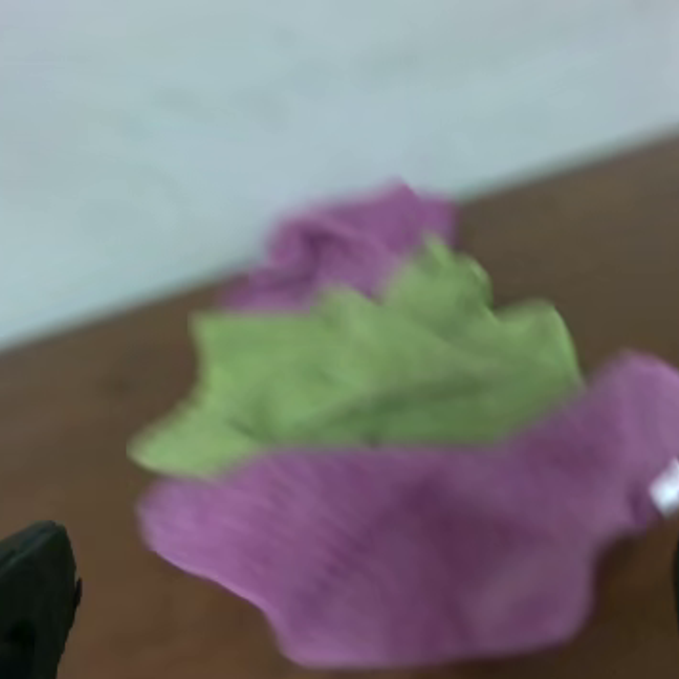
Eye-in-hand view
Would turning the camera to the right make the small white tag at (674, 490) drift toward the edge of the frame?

no

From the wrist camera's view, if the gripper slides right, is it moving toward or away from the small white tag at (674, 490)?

toward

